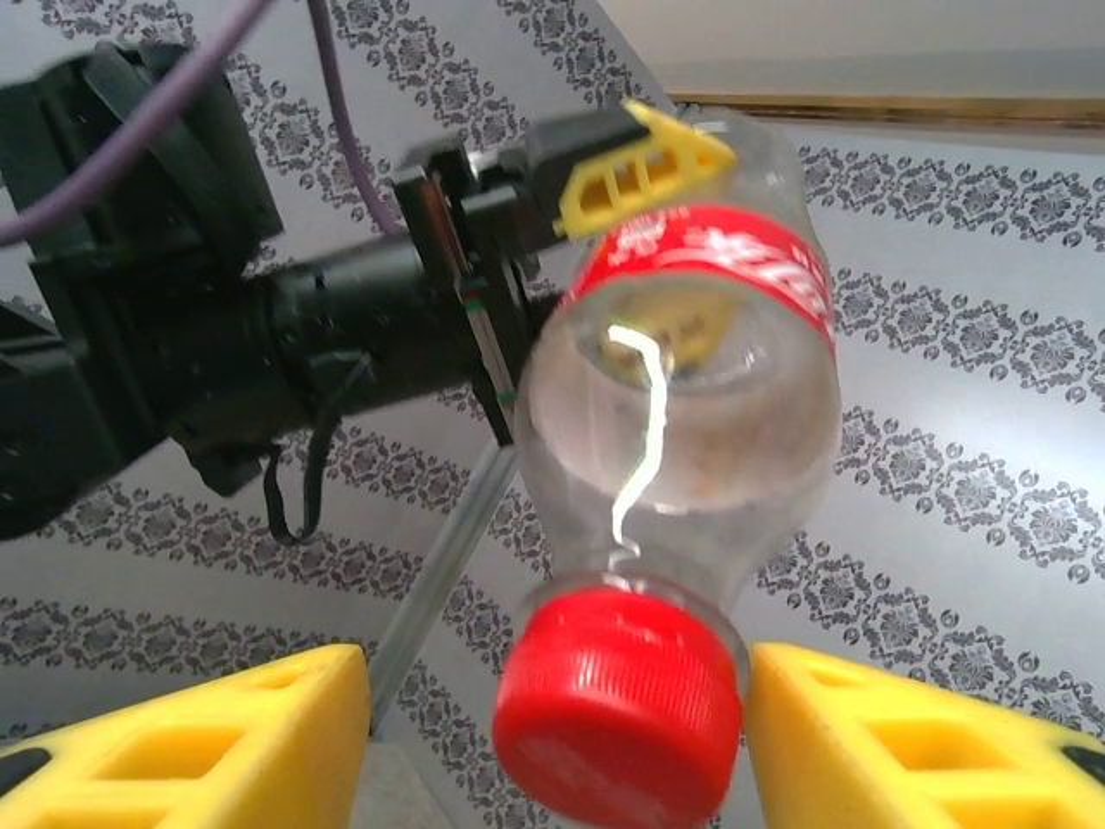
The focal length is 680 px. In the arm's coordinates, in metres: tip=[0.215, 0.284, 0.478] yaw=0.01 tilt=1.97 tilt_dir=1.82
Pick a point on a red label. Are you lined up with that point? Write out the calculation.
Red label: at (705, 240)
Spot straight below the gripper: (557, 678)
Error right in the picture ≈ -0.008 m (as if seen from straight overhead; perspective puts the point's pixel right of the landing spot)
Error up in the picture ≈ 0.045 m
Picture right, in the arm's axes = (cos(yaw), sin(yaw)) = (cos(0.01), sin(0.01)) = (1.000, 0.010)
Picture up, in the arm's axes = (-sin(yaw), cos(yaw)) = (-0.010, 1.000)
Move = error right × picture right + error up × picture up = -0.008 × (1.000, 0.010) + 0.045 × (-0.010, 1.000) = (-0.008, 0.045) m
Target = tip + move = (0.215, 0.284) + (-0.008, 0.045) = (0.207, 0.329) m
Length of the move = √((-0.008)² + 0.045²) = 0.046 m
Lined up (within 0.02 m)? 0.046 ≥ 0.02, so no
